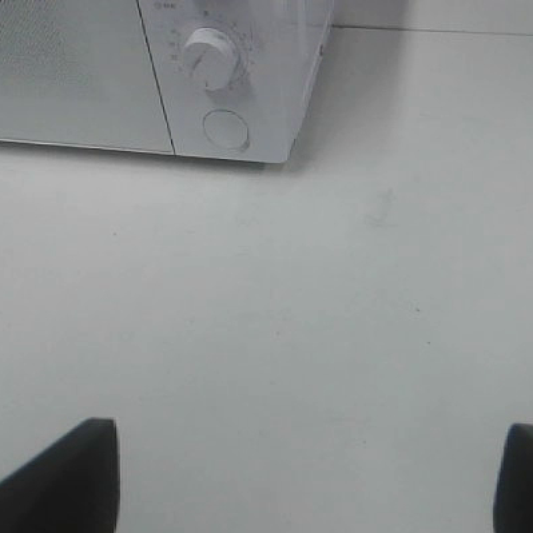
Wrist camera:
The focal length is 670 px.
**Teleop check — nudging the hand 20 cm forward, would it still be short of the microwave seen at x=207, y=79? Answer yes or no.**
Yes.

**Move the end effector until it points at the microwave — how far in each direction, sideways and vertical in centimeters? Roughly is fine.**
Left: 6 cm and up: 5 cm.

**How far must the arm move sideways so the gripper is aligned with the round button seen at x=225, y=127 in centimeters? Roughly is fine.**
Left: 6 cm.

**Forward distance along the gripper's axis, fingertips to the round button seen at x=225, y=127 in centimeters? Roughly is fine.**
41 cm.

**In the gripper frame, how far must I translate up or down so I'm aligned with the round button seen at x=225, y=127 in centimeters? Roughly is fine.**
Up: 1 cm.

